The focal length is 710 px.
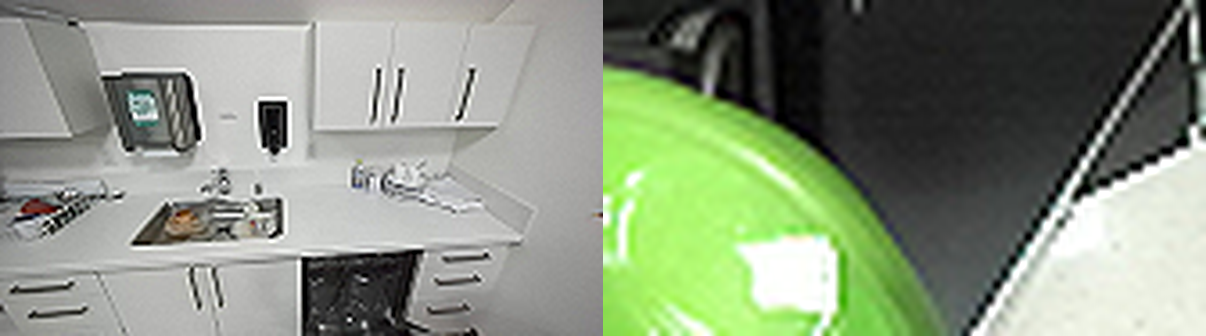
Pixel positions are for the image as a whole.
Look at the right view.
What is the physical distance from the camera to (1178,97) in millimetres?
441

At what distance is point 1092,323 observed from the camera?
73.0cm

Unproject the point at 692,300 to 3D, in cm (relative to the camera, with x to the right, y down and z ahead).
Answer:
(-5.2, 3.3, 17.3)

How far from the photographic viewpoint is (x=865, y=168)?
0.41 meters

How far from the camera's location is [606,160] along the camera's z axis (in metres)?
0.16

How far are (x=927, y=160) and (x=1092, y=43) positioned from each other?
10.9cm

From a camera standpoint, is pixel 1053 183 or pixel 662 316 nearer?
pixel 662 316

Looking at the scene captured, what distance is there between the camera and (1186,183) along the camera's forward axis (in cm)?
69.8

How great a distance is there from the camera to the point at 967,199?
1.325 ft

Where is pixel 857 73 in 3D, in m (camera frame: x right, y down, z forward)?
(-0.028, -0.056, 0.415)

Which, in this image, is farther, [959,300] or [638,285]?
[959,300]

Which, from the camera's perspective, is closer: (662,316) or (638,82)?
(638,82)

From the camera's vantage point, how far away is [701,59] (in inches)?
13.78

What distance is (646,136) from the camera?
159 mm

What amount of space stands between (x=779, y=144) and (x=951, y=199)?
279mm

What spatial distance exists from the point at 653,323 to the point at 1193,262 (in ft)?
2.05

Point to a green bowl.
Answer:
(646, 300)

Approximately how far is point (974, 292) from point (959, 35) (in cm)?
14.4
